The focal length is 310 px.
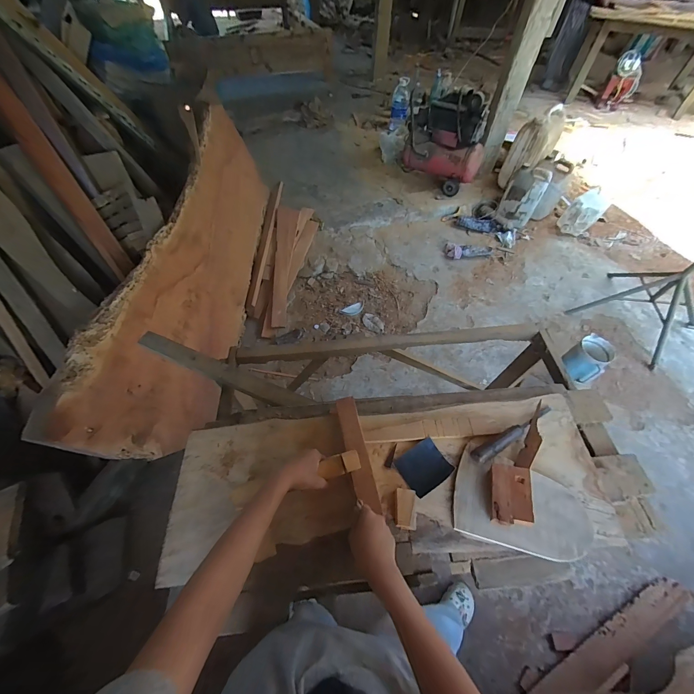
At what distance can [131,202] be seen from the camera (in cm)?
131.7

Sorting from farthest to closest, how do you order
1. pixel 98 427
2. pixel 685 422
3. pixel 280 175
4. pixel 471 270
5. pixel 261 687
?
pixel 280 175
pixel 471 270
pixel 685 422
pixel 98 427
pixel 261 687

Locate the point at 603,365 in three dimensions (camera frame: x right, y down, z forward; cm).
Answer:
(109.5, 8.0, 132.2)

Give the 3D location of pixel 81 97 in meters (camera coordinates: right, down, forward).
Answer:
(-1.077, -1.013, 1.255)

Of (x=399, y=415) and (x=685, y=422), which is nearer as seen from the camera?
(x=399, y=415)

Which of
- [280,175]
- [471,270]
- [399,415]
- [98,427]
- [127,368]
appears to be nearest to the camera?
[399,415]

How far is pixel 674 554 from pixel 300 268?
208.4cm

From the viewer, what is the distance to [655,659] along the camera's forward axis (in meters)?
0.949

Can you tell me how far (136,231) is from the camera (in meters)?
1.376

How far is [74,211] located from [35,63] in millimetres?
540

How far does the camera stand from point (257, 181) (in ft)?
6.195

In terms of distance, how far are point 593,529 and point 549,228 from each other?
2.133 meters

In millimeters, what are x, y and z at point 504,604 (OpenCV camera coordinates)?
(539, 882, 1061)

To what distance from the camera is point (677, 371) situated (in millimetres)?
1555

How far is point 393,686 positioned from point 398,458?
0.327 meters

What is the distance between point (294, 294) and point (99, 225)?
914mm

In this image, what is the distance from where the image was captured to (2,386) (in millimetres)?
1036

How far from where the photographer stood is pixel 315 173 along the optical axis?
7.602ft

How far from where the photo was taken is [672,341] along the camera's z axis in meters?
1.643

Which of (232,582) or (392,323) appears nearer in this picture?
(232,582)

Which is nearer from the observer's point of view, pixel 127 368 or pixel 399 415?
pixel 399 415

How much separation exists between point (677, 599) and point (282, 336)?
1.835m

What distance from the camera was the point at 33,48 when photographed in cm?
111.3
